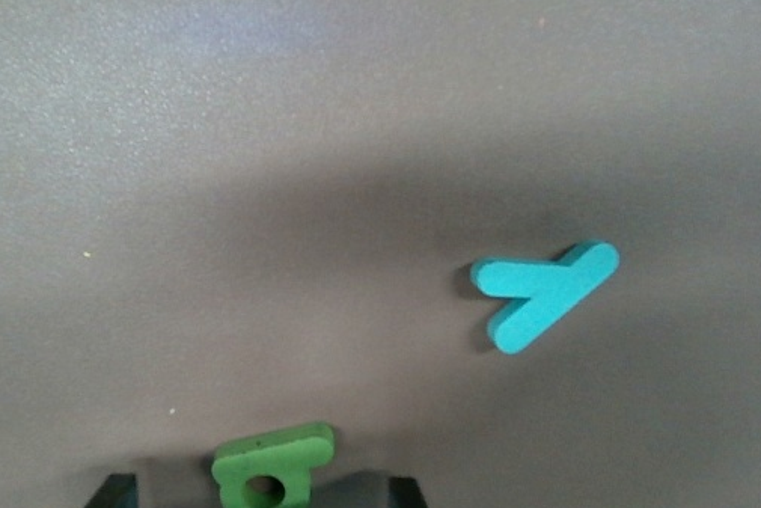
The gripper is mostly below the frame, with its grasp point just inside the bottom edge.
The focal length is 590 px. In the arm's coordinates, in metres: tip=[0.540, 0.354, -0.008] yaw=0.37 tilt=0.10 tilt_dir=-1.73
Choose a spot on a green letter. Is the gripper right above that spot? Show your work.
Green letter: at (270, 475)
Spot straight below the gripper: (266, 502)
Offset right in the picture ~ 0.002 m
Offset up in the picture ~ 0.014 m
Picture right, in the arm's axes = (cos(yaw), sin(yaw)) = (cos(0.37), sin(0.37)) = (0.932, 0.362)
Picture up, in the arm's axes = (-sin(yaw), cos(yaw)) = (-0.362, 0.932)
Move = offset right * picture right + offset up * picture up = 0.002 * (0.932, 0.362) + 0.014 * (-0.362, 0.932) = (-0.003, 0.014) m
New position = tip + move = (0.540, 0.354) + (-0.003, 0.014) = (0.537, 0.368) m
Distance to move = sqrt((-0.003)**2 + 0.014**2) = 0.014 m
Lined up (within 0.02 m)? 0.014 < 0.02, so yes
